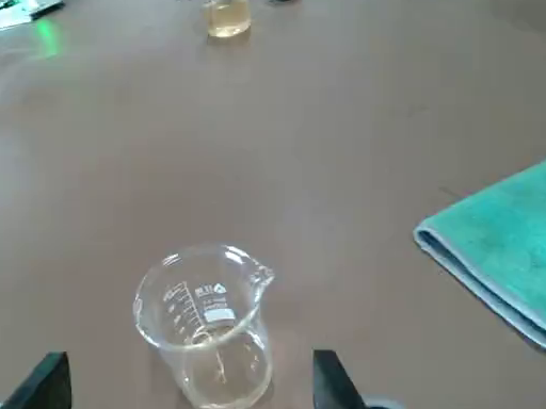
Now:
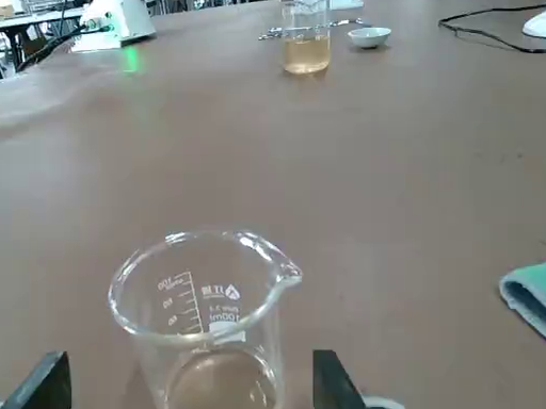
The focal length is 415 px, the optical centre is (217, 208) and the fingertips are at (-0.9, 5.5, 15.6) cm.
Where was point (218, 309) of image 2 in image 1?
[210, 302]
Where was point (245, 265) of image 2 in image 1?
[226, 269]
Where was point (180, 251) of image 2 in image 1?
[176, 269]
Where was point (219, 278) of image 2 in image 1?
[207, 281]
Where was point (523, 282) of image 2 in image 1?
[430, 231]
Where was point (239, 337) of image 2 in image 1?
[228, 316]
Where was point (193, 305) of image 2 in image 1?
[190, 303]
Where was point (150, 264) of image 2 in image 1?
[155, 286]
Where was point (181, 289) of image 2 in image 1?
[180, 295]
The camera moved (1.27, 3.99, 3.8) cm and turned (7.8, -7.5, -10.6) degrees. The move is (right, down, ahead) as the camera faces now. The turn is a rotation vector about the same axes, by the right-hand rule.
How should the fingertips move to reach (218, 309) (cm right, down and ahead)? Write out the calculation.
Match in image 1: (210, 302)
Lens distortion: small
Without the rotation = (210, 302) rotated by (-7.8, 7.5, 10.6) degrees = (242, 366)
Shift in y = 366 - 309 = 57 px
Pixels from centre = 366 - 208 = 158 px
Depth = (focal length * move down - pixels from centre * move ahead) / shift = (415 * 3.99 - 158 * 3.8) / 57 = (1655.85 - 600.4) / 57 = 1055.45 / 57 = 18.5 cm
Right of the camera = (x - centre x) * depth / focal length = (218 - 217) * 18.5 / 415 = 0.0 cm
Down from the camera = (y - centre y) * depth / focal length = (309 - 208) * 18.5 / 415 = 4.5 cm
Offset = (right, down, depth) - fingertips = (0.0, 4.5, 18.5) - (-0.9, 5.5, 15.6) = (0.9, -1.0, 2.9) cm
If I closed now, would that point be between the fingertips? no
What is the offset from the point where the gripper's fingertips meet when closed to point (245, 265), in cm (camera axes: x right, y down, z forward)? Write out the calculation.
Match in image 1: (226, 269)
Lens distortion: small
Without the rotation = (226, 269) rotated by (-7.8, 7.5, 10.6) degrees = (264, 335)
Shift in y = 335 - 265 = 70 px
Pixels from centre = 335 - 208 = 127 px
Depth = (focal length * move down - pixels from centre * move ahead) / shift = (415 * 3.99 - 127 * 3.8) / 70 = (1655.85 - 482.6) / 70 = 1173.25 / 70 = 16.8 cm
Right of the camera = (x - centre x) * depth / focal length = (245 - 217) * 16.8 / 415 = 1.1 cm
Down from the camera = (y - centre y) * depth / focal length = (265 - 208) * 16.8 / 415 = 2.3 cm
Offset = (right, down, depth) - fingertips = (1.1, 2.3, 16.8) - (-0.9, 5.5, 15.6) = (2.0, -3.2, 1.2) cm
If I closed now, would that point be between the fingertips? no
